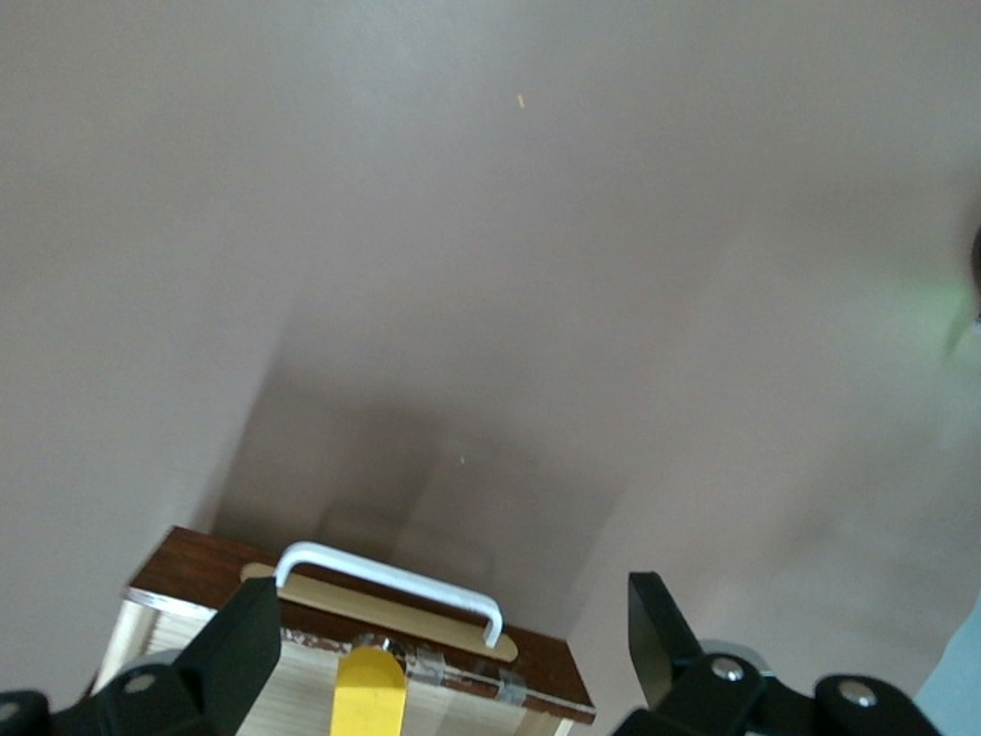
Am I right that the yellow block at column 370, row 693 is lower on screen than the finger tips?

yes

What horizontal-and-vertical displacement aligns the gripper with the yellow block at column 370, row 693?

7 cm to the left, 19 cm down

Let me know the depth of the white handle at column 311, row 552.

40 cm

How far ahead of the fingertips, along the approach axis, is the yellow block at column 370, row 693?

23 cm

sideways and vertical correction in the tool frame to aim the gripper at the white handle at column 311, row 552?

11 cm to the left, 9 cm down

